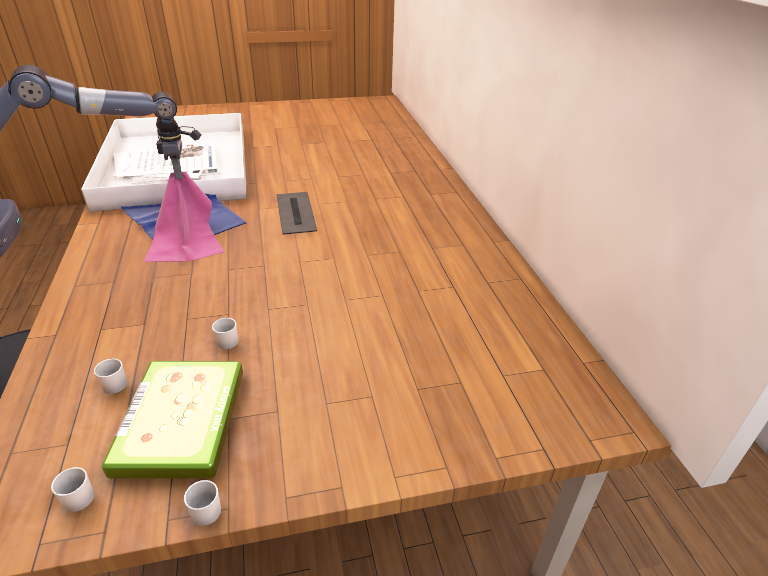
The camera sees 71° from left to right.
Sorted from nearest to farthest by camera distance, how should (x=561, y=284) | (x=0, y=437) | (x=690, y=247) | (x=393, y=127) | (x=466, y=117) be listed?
(x=690, y=247) < (x=0, y=437) < (x=561, y=284) < (x=466, y=117) < (x=393, y=127)

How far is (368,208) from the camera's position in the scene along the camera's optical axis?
202.1cm

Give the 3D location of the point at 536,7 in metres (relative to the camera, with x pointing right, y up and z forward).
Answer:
(0.428, 0.786, 1.518)

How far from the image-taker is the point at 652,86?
1.113m

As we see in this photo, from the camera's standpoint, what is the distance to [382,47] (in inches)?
132.83

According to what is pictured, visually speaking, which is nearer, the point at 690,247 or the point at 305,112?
the point at 690,247

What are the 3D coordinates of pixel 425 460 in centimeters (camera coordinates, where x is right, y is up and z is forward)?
(8.7, -36.2, 113.7)

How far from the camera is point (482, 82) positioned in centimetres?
193.2

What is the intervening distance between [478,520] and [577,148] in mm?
1232

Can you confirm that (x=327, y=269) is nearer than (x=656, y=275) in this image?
No

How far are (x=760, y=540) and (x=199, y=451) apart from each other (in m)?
1.831

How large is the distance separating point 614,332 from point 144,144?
6.986 feet

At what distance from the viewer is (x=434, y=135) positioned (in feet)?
8.294

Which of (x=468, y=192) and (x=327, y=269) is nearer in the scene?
(x=327, y=269)

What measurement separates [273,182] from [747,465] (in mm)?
2112

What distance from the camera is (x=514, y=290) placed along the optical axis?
5.339 ft

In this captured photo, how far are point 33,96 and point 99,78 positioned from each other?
1939 mm

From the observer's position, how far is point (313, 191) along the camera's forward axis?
2123mm

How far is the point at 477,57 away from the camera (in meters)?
1.949

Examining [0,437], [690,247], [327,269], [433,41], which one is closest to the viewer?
[690,247]

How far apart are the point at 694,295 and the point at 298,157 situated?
1.749 m

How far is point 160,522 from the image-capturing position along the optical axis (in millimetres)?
1013

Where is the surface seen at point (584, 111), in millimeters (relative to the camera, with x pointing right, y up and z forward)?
(501, 441, 1353)
